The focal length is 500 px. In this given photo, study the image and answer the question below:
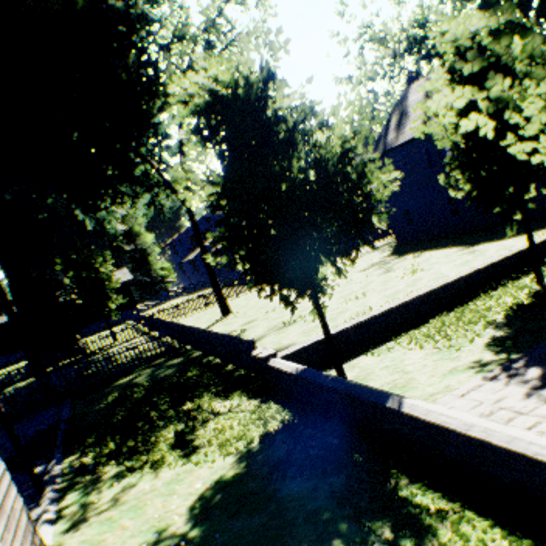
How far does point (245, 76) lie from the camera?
11.1 metres

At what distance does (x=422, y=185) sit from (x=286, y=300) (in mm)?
27073

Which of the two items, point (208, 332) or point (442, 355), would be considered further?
point (208, 332)

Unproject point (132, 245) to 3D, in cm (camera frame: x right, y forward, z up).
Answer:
(-1913, 7148, 330)

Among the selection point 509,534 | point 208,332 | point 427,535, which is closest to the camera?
point 509,534

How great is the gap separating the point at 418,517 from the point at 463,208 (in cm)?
2998

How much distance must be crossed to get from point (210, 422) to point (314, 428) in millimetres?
3664

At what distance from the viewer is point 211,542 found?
688cm

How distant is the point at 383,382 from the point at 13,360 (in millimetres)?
55616

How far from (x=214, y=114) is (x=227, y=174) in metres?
1.85

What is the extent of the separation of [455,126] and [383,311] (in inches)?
212

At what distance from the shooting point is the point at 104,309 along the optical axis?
39.8 m

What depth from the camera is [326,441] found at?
8764 millimetres

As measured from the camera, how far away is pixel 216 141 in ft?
36.0

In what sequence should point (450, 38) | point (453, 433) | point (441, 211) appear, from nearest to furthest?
point (450, 38), point (453, 433), point (441, 211)

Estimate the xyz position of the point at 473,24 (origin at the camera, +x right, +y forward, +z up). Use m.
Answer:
(1.44, 3.70, 1.74)

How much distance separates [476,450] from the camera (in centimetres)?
584

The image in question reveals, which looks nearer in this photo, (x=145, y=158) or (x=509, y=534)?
(x=509, y=534)

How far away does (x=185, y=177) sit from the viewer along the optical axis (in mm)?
11318

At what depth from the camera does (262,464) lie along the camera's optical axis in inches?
348

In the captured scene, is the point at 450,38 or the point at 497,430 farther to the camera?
the point at 497,430

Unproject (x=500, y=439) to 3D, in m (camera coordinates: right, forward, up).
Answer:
(2.67, 5.42, -1.95)

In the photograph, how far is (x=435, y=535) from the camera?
5.29 meters
